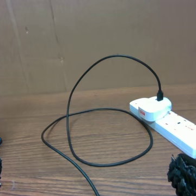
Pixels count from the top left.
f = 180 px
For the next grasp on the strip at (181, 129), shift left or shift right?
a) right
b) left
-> a)
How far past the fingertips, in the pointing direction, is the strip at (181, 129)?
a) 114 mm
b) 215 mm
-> b)
